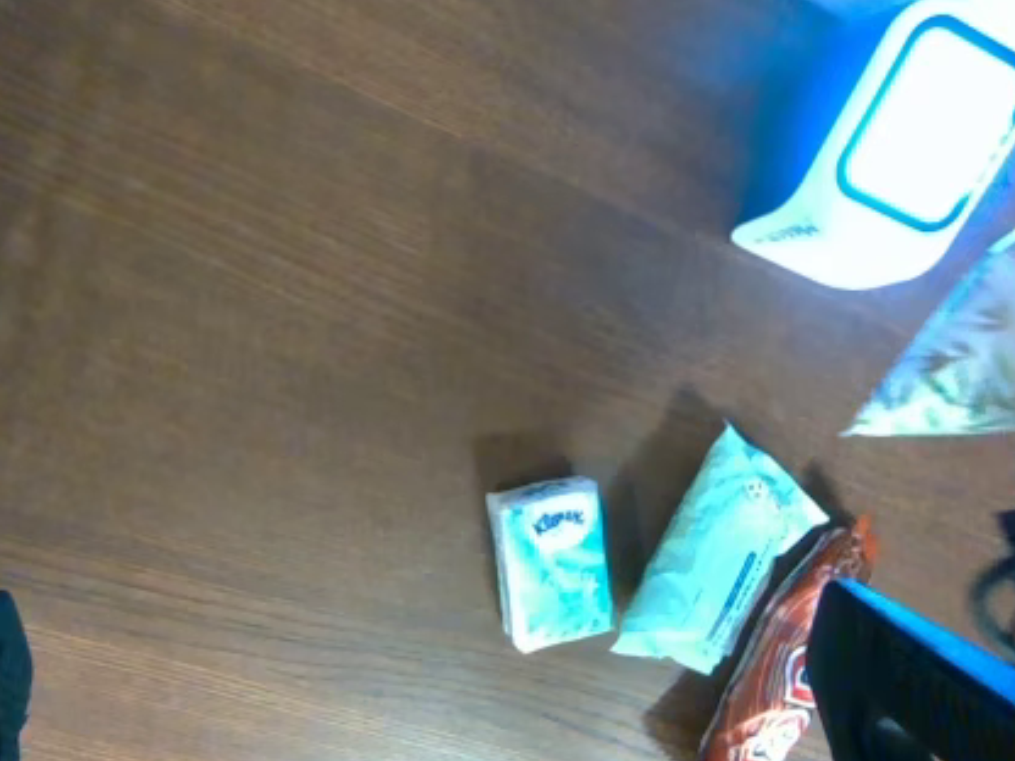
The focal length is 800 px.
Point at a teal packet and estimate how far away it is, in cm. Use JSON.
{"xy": [545, 518], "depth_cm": 37.9}
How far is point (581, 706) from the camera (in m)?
0.422
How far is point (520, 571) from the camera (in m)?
0.379
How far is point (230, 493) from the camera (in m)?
0.374
